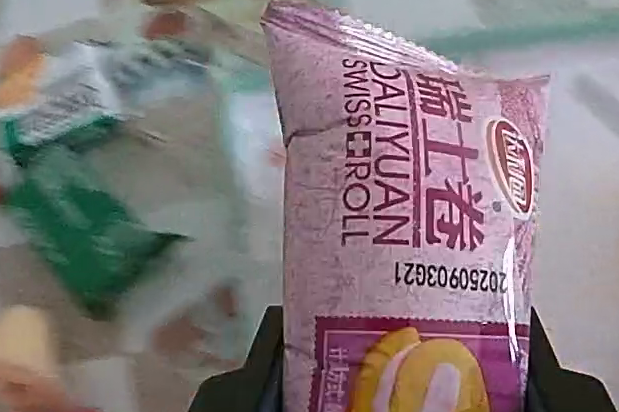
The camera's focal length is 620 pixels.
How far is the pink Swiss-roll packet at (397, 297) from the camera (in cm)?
10.5
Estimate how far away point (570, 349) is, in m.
0.242
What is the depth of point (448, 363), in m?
0.095
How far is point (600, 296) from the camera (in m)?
0.252
